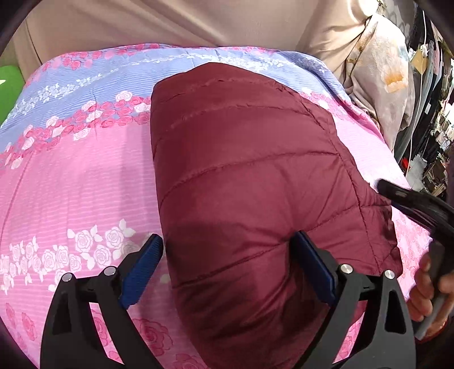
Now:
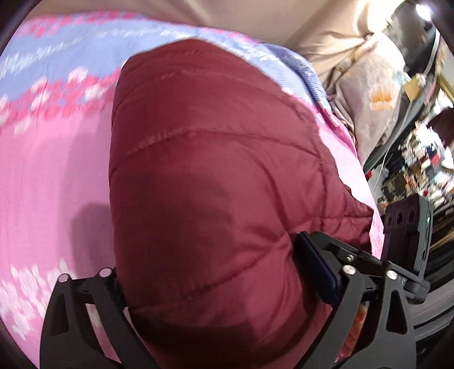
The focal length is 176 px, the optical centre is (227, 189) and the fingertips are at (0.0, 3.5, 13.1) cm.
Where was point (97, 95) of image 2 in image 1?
[146, 110]
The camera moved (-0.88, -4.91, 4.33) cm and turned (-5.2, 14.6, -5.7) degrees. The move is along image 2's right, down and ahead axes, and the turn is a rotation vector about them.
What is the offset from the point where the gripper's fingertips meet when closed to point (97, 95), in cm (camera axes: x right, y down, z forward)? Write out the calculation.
In image 1: (146, 110)
Lens distortion: too large to triangulate
Depth by eye ≈ 16.1 cm
Right of the camera ≈ -17.3 cm
Down from the camera ≈ -12.4 cm
Offset = (right, down, depth) - fingertips = (-17.3, -12.4, 16.1) - (0.0, 3.5, 13.1) = (-17.3, -15.9, 3.0) cm
Would the fingertips close on that exact spot? no
